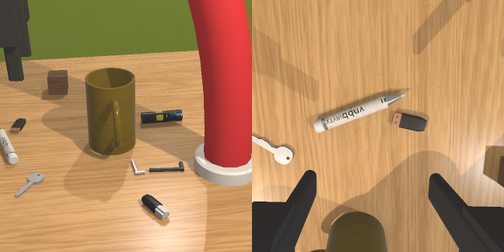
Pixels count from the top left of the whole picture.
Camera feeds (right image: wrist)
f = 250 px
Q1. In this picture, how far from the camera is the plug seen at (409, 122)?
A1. 28.1 centimeters

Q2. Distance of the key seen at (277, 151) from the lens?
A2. 28.0 centimeters

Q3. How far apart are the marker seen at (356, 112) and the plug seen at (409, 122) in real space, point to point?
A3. 6.1 centimeters

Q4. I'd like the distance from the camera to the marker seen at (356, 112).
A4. 26.8 centimeters

